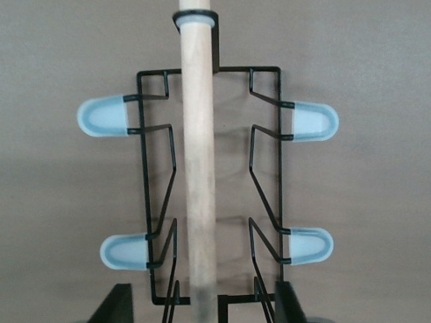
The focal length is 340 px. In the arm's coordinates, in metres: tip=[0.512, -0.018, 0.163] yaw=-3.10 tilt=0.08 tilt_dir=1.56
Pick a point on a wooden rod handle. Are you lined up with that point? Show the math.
Wooden rod handle: at (197, 182)
Where the gripper would land: (204, 296)
Error right in the image ≈ -0.002 m
Error up in the image ≈ 0.057 m
Image right, in the arm's axes = (cos(yaw), sin(yaw)) = (cos(-3.10), sin(-3.10)) = (-0.999, -0.042)
Image up, in the arm's axes = (-sin(yaw), cos(yaw)) = (0.042, -0.999)
Move = error right * image right + error up * image up = -0.002 * (-0.999, -0.042) + 0.057 * (0.042, -0.999) = (0.004, -0.057) m
Goal = tip + move = (0.512, -0.018) + (0.004, -0.057) = (0.516, -0.075) m
Length of the move = sqrt(0.004^2 + (-0.057)^2) = 0.057 m
Lined up (within 0.02 m)? 0.057 >= 0.02, so no
